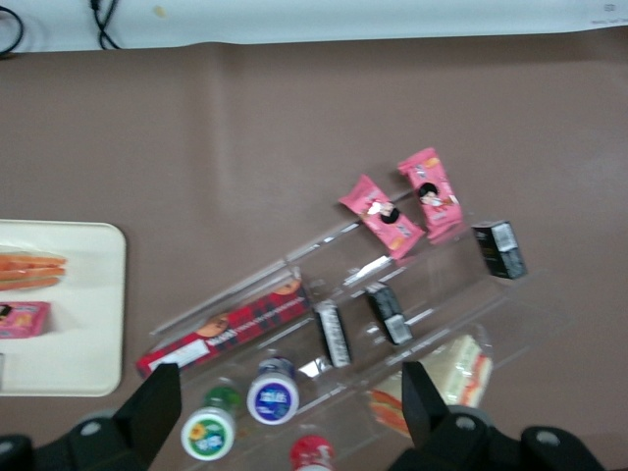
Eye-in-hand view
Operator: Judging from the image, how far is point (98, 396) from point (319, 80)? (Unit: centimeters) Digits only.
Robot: 60.4
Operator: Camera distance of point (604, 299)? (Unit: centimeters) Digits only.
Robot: 62.5
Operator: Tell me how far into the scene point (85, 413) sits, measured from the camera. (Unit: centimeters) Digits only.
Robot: 58.1
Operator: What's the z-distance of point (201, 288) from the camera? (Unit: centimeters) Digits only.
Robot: 59.2
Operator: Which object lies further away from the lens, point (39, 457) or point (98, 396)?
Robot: point (98, 396)
